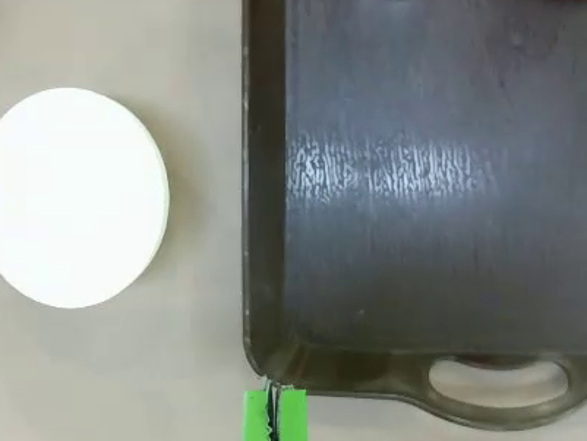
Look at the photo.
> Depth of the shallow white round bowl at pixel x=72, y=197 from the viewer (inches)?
10.2
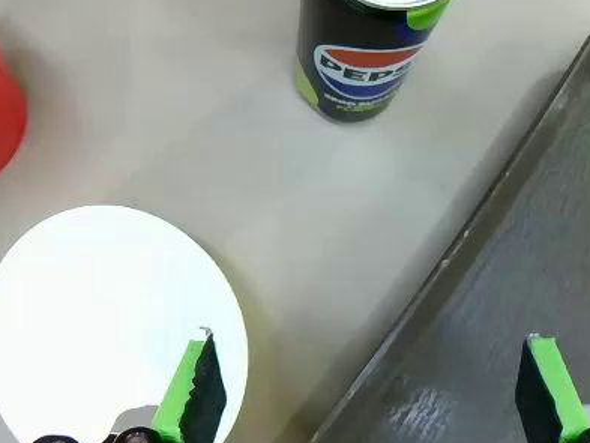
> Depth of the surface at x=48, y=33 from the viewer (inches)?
10.4
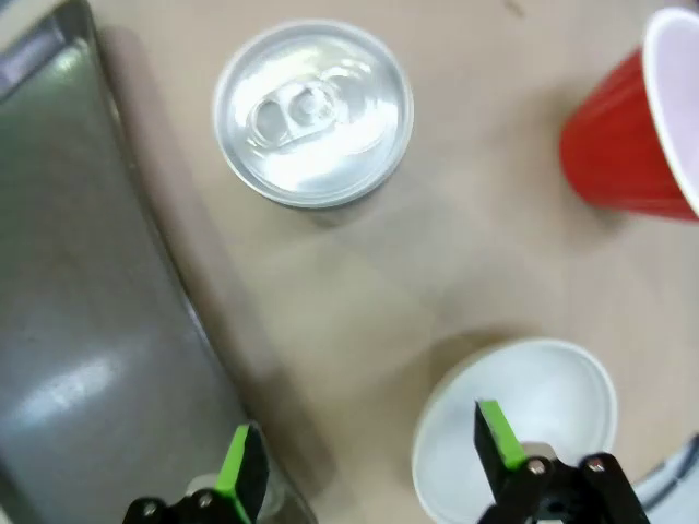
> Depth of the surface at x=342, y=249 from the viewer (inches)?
8.2
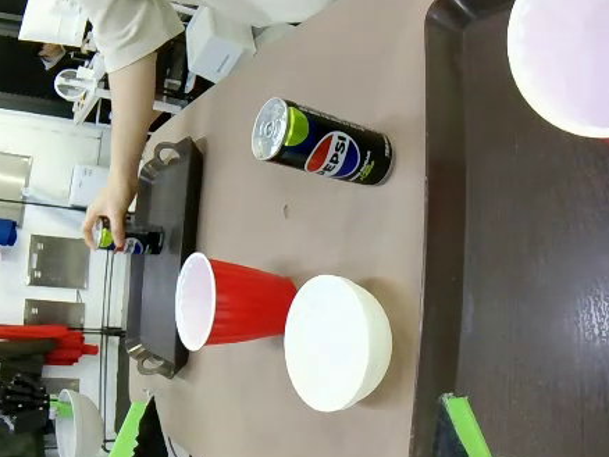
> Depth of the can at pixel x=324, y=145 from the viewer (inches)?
15.3
